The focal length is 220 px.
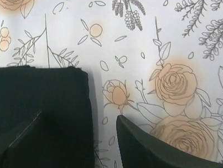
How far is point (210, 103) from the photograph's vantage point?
0.483 ft

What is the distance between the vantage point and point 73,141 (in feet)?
0.488

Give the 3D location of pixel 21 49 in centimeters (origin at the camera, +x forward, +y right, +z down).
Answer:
(16.5, -7.1, -2.8)

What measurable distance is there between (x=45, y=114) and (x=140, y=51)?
0.079 meters

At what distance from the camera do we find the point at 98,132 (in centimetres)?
16.0

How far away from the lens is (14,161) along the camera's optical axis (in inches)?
3.15

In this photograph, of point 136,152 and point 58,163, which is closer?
point 136,152

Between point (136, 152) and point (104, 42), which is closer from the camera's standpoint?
point (136, 152)

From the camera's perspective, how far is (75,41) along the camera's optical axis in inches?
6.23

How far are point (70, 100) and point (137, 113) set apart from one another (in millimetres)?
48

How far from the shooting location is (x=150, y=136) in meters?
0.105

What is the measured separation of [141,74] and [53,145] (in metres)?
0.079

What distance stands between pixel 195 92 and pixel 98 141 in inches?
2.93

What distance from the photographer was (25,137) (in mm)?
96

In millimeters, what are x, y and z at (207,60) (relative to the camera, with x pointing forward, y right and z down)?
(146, 59, -14)

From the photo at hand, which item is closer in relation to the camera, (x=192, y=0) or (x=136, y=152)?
(x=136, y=152)

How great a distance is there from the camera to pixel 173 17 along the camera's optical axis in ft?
0.484

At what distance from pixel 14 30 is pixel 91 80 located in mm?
75

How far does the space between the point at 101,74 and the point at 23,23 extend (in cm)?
7.4

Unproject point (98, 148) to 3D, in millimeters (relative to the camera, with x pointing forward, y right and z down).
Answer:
(160, -10, 48)

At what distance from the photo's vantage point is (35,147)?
0.387 ft
